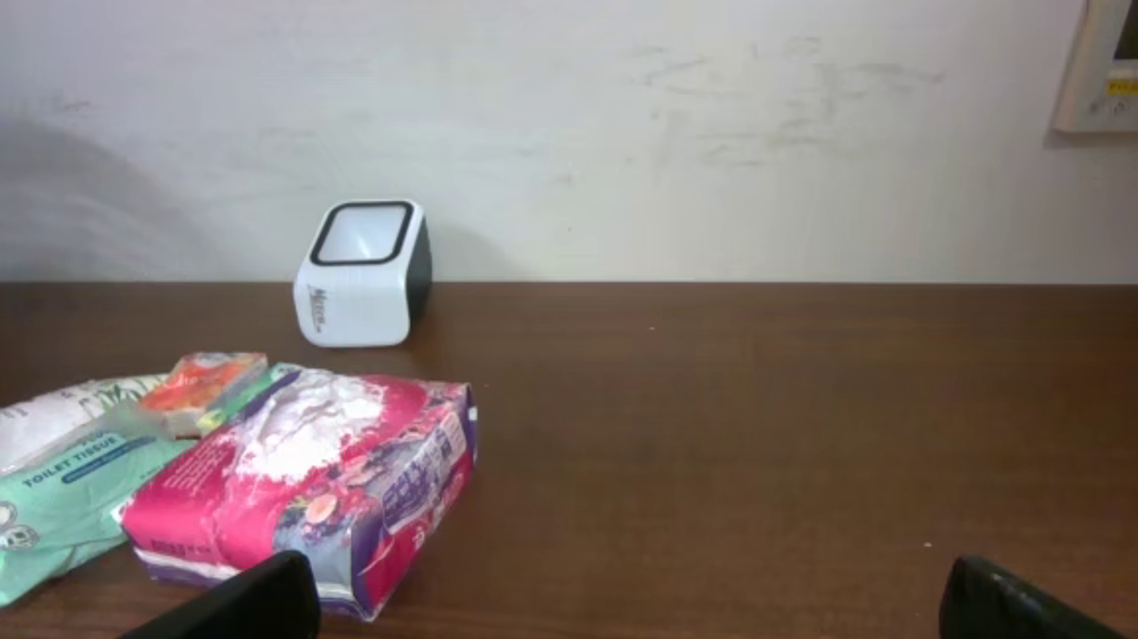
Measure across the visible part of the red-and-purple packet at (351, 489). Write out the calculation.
Physical span ~ 12.9 cm
Endpoints: (180, 456), (447, 508)
Span in the image = sqrt((447 - 180)**2 + (508 - 456)**2) = 272 px
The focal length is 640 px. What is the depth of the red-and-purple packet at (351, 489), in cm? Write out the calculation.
Distance = focal length * physical span / span in the image = 640 * 12.9 / 272 = 30.4 cm
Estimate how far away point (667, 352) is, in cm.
50.8
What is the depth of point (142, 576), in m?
0.317
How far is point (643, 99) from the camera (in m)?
0.552
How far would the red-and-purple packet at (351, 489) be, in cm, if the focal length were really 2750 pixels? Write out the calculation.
Distance = focal length * physical span / span in the image = 2750 * 12.9 / 272 = 130.4 cm
